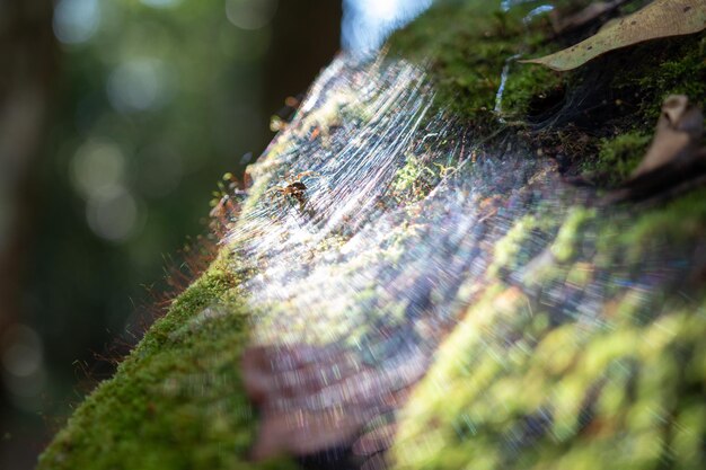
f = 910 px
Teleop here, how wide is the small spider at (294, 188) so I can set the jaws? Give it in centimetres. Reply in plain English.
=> It's about 0.9 centimeters across.
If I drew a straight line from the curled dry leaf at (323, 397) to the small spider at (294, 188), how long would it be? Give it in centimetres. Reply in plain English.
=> Just about 8.1 centimeters.
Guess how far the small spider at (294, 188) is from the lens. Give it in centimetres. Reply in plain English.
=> The camera is 23.8 centimeters from the small spider at (294, 188).
